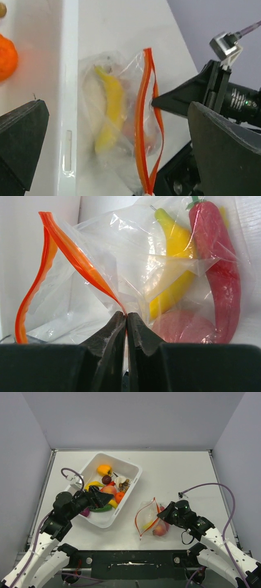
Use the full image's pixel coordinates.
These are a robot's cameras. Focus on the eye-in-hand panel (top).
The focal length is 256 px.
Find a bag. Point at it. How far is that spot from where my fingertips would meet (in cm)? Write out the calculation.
Where the fingertips would meet: pixel (116, 105), depth ≈ 14.9 cm
Bag: pixel (119, 103), depth ≈ 47.8 cm
Forward = object depth - fingertip depth = 47.8 - 14.9 = 32.9 cm
Right of the fingertips ≈ -0.6 cm
Down from the fingertips ≈ 3.3 cm
Total distance = √(forward² + right² + down²) = √(32.9² + (-0.6)² + 3.3²) = 33.1 cm
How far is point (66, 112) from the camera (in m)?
0.257
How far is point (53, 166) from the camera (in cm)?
23.8
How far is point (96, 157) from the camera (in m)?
0.439
